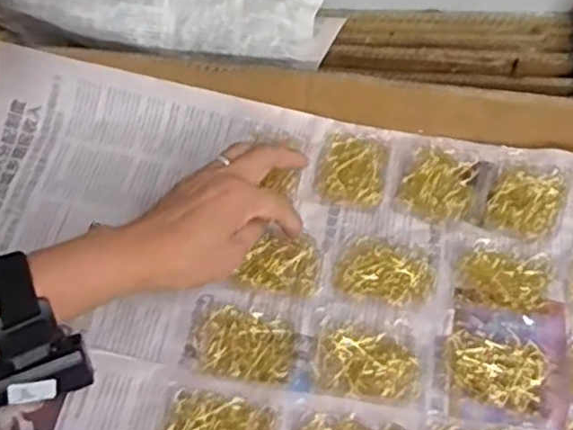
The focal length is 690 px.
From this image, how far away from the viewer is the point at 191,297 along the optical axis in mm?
502

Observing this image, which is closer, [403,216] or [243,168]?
[243,168]

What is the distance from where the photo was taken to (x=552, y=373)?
1.548ft

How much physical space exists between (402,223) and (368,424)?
159 mm

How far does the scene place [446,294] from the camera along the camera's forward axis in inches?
19.63

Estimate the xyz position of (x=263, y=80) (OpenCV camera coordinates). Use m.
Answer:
(-0.019, -0.109, 0.553)

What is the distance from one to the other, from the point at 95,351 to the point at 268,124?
0.23m

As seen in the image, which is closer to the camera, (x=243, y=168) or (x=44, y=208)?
(x=243, y=168)

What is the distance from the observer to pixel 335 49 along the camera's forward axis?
2.162ft

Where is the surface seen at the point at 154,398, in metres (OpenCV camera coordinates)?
(-0.089, 0.121, 0.461)

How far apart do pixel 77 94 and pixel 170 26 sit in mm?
109

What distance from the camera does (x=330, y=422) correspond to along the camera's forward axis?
453 millimetres

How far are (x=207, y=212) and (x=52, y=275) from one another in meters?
0.10

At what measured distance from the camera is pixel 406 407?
0.46 metres

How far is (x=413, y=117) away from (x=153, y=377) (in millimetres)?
289

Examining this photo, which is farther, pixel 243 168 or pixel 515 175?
pixel 515 175

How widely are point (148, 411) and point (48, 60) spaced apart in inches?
11.69

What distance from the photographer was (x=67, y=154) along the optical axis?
1.823 feet

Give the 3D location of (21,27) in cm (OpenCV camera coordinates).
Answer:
(-26.4, -18.6, 67.0)

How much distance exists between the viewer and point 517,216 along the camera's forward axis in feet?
1.75

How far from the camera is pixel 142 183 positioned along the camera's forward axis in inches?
21.53
